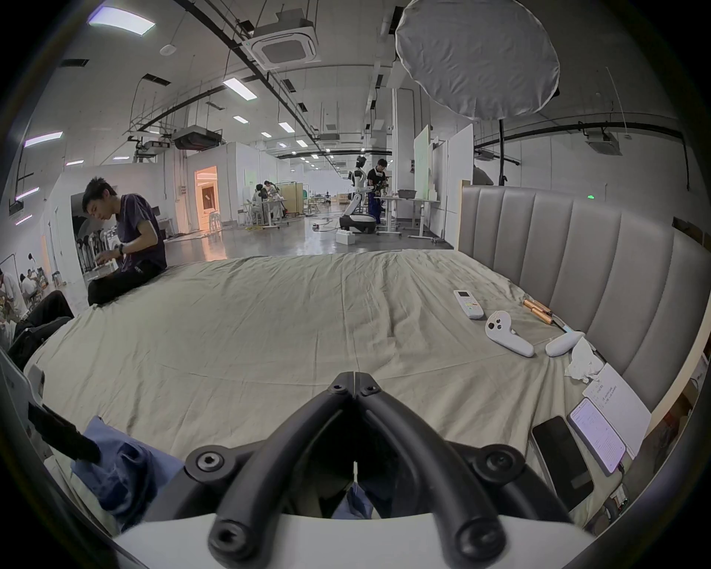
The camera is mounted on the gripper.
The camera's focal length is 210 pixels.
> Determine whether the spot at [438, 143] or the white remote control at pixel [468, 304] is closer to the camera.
white remote control at pixel [468, 304]
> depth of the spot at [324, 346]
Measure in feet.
1.3
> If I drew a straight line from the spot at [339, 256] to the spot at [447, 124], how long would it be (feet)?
22.8
